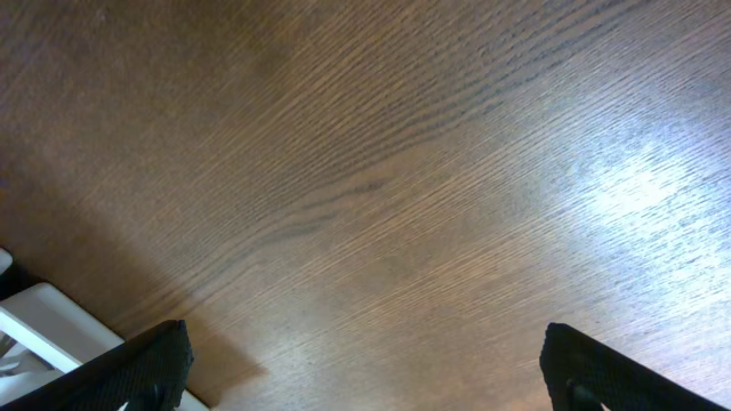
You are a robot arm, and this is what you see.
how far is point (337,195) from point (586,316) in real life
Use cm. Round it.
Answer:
It comes to 19 cm.
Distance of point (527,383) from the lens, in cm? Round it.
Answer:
The camera is 29 cm from point (527,383).
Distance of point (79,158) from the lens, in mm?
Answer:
Depth: 224 mm.
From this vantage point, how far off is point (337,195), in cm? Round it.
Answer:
Around 22 cm.
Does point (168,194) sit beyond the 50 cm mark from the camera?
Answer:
No
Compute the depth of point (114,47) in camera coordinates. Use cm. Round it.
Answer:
19 cm.
